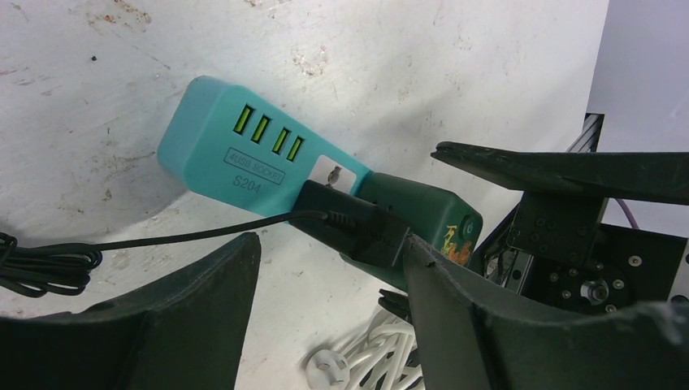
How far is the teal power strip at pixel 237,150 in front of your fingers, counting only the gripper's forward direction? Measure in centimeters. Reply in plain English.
It's 3.0 centimetres.
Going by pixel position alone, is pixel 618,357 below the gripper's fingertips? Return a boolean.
True.
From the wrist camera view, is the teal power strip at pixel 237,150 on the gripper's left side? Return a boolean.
true
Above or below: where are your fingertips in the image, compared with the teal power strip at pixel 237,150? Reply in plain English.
The fingertips appear below the teal power strip at pixel 237,150 in the image.
